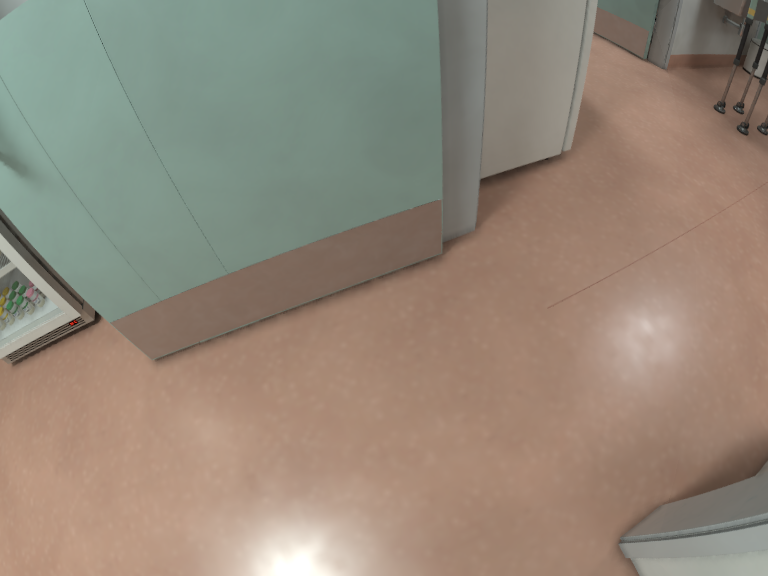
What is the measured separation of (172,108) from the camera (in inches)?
25.46

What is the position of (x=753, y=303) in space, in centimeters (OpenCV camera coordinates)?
(140.9, 5.9, 104.9)

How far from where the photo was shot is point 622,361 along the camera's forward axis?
3.364ft

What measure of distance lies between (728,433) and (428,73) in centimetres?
131.6

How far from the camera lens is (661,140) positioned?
64.78 inches

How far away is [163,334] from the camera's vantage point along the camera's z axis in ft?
3.65

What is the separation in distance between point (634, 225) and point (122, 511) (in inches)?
80.54

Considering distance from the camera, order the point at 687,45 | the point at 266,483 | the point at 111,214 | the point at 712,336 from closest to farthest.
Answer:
the point at 111,214 < the point at 266,483 < the point at 712,336 < the point at 687,45

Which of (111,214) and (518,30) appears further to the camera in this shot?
(518,30)

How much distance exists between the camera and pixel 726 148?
5.243 feet

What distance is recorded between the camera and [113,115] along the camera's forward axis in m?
0.60

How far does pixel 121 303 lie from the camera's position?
954 mm

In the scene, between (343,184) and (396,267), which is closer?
(343,184)

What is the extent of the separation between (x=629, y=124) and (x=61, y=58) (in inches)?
92.32

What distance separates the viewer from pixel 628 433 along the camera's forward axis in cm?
90.0

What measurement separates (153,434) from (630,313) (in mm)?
1566

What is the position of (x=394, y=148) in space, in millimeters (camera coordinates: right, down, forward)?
(26, -340, 927)

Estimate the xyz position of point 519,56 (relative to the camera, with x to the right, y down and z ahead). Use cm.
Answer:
(44.7, -76.4, 110.5)

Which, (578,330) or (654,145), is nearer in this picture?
(578,330)

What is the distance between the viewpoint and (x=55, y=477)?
0.95 m

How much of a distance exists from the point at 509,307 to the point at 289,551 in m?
0.94

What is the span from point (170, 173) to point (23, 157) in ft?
1.15

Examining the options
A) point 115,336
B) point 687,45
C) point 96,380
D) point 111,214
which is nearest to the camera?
point 111,214
